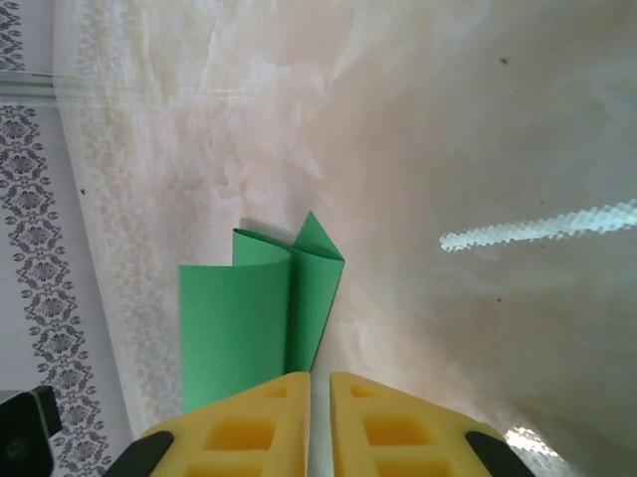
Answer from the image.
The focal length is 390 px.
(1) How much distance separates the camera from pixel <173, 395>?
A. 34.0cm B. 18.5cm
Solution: A. 34.0cm
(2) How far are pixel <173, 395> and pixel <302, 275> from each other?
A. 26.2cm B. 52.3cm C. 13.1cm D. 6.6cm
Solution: A. 26.2cm
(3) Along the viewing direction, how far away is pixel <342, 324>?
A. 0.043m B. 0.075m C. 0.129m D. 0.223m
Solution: C. 0.129m
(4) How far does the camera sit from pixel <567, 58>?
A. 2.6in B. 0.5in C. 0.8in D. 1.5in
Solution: A. 2.6in
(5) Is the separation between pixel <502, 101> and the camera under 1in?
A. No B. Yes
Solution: A. No
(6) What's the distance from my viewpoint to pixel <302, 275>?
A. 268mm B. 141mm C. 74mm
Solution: B. 141mm
